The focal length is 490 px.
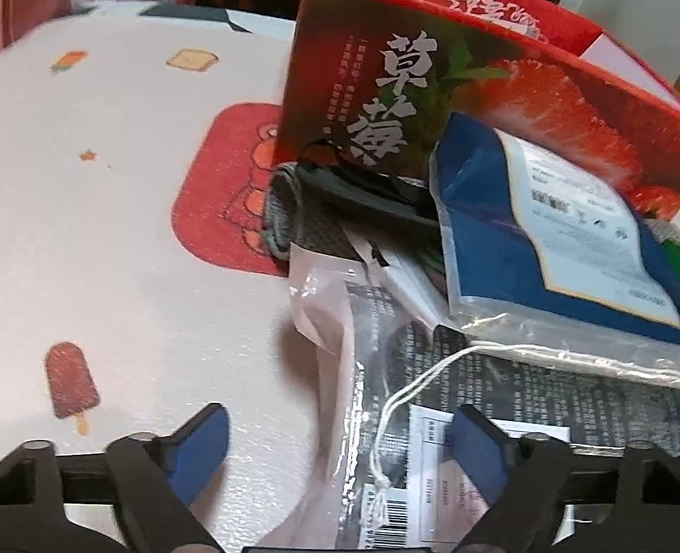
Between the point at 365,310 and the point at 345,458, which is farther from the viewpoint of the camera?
the point at 365,310

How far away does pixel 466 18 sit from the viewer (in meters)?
0.221

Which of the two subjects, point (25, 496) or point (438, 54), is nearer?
point (25, 496)

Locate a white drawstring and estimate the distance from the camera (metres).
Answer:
(412, 387), 0.149 metres

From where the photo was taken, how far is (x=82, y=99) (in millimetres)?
316

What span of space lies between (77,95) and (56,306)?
208 millimetres

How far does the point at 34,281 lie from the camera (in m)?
0.204

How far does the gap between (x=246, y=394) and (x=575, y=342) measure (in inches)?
5.24

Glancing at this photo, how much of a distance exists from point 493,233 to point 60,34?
46.4cm

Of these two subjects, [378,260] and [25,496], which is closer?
[25,496]

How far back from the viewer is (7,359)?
17.4cm

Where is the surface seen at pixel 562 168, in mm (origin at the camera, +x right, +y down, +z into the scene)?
(122, -60, 244)

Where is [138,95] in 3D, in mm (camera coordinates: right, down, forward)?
(-154, -141, 333)

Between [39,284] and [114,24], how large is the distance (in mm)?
365

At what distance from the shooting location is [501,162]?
8.83 inches

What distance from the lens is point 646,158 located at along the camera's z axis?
275 millimetres

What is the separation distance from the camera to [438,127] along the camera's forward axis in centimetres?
27.0

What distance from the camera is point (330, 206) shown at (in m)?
0.202
